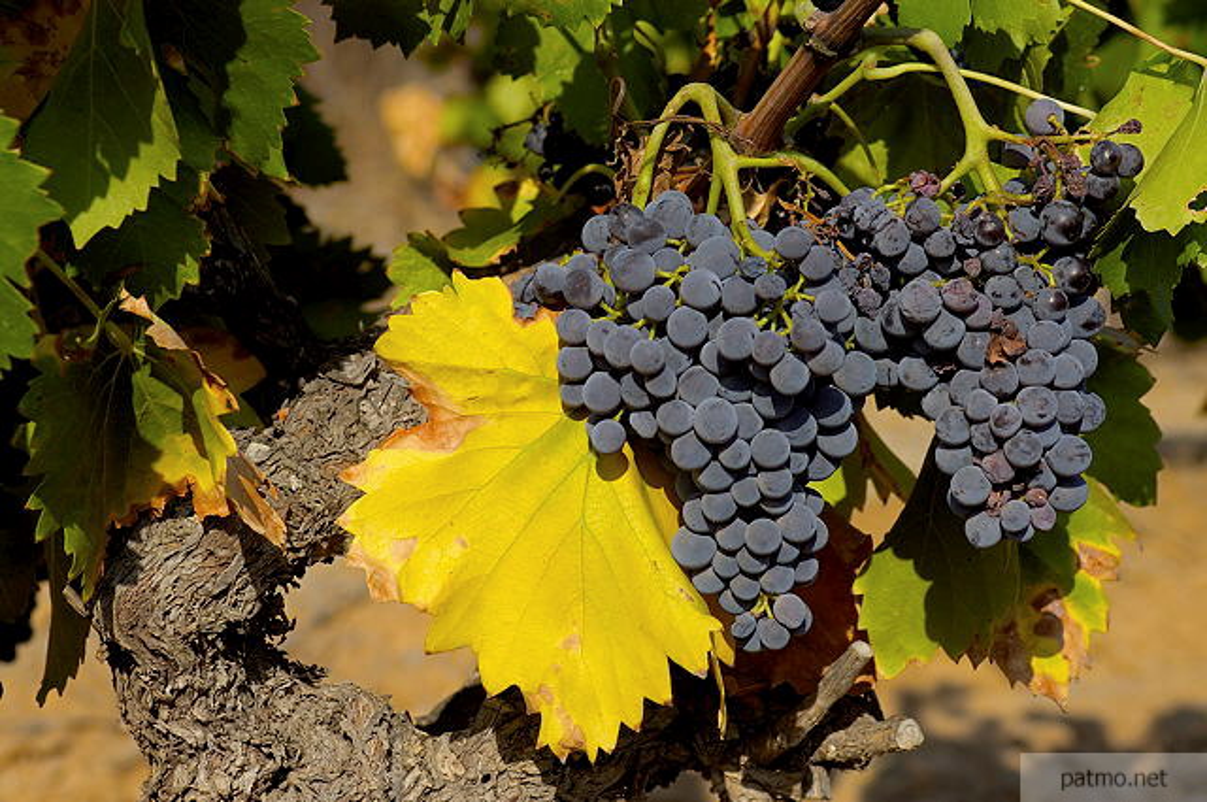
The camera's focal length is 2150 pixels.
From where the picture was taken, the yellow vine leaf at (523, 527) is about 79.1 cm away.
distance from the green vine leaf at (123, 442) to the yellow vine leaf at (523, 527) is roughly 16.2 cm
The range from the camera to the green vine leaf at (123, 442) is 82.8 cm.
The camera sees the bunch of dark blue grapes at (717, 387) at a depth of 74.3 cm.
The camera sees the thin vine stem at (975, 78) at a depth of 79.7 cm.
Pixel (555, 78) is at a depth of 96.8 cm.
